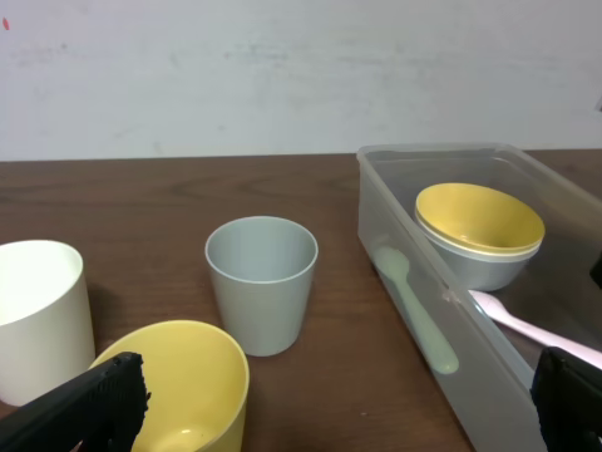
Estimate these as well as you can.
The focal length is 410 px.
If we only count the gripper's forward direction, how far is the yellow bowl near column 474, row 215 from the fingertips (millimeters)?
312 mm
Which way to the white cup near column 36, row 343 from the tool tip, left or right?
left
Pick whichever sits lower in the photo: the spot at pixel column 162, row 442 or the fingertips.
the spot at pixel column 162, row 442
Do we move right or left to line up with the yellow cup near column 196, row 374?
left
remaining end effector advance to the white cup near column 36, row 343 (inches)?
4.1 in
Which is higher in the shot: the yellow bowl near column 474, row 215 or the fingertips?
the yellow bowl near column 474, row 215
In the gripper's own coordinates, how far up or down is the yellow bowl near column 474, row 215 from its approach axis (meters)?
0.102 m down
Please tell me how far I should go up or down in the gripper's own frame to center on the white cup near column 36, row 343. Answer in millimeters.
87 mm down
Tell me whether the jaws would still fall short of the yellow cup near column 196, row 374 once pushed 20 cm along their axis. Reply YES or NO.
NO
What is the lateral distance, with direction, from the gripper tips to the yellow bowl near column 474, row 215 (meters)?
0.148 m to the right
